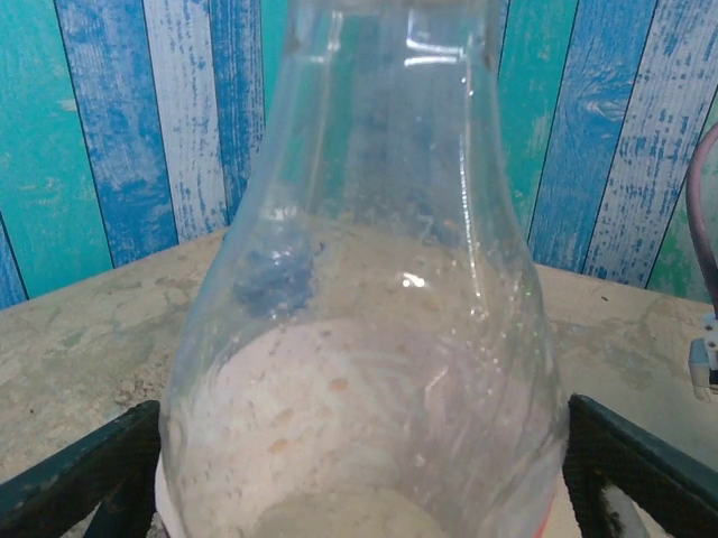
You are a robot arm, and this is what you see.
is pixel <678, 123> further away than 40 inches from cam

Nope.

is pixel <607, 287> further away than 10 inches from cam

Yep.

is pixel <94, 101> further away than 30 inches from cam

Nope.

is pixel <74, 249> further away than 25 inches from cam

Nope.

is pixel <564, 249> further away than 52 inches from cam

Nope.

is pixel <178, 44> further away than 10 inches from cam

Yep.

